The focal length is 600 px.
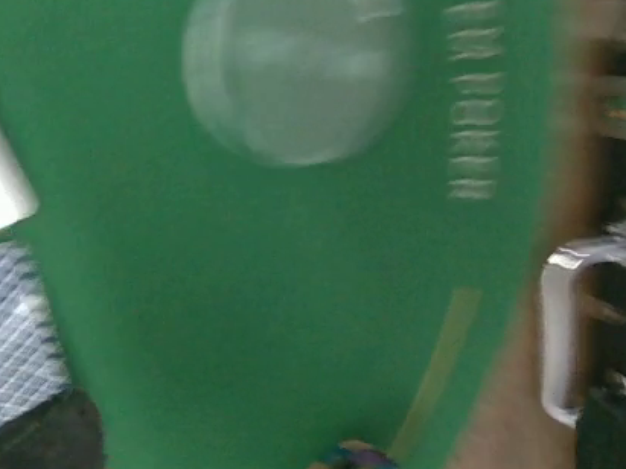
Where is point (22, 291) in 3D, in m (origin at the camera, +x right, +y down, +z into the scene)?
(-0.071, 0.014, 0.146)

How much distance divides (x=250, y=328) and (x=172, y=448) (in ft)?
0.143

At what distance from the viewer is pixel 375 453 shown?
22.3 cm

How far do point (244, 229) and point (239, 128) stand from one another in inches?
1.22

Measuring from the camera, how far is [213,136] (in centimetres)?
16.1

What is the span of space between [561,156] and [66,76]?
0.196m

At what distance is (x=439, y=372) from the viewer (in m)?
0.245

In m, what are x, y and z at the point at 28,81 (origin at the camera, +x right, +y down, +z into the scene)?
(-0.064, -0.034, 0.133)

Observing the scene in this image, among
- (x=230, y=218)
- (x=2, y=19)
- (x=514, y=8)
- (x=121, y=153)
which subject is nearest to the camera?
(x=2, y=19)

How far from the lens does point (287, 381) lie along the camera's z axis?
0.664ft

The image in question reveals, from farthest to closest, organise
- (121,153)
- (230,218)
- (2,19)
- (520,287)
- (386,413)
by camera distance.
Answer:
1. (520,287)
2. (386,413)
3. (230,218)
4. (121,153)
5. (2,19)

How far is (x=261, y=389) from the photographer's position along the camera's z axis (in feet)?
0.647

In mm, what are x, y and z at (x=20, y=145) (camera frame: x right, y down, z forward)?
(-67, -20, 137)

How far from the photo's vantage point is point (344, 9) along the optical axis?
0.166 meters

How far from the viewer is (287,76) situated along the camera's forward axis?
16.2 cm

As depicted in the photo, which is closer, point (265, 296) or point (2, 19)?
point (2, 19)

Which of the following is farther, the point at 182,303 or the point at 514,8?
the point at 514,8

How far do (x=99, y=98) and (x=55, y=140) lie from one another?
1.4cm

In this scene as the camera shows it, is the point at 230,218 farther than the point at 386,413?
No

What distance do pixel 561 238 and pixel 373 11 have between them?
15.0 centimetres

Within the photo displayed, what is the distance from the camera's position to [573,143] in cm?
25.0

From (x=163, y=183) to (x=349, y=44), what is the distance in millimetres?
66

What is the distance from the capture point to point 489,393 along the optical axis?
273mm
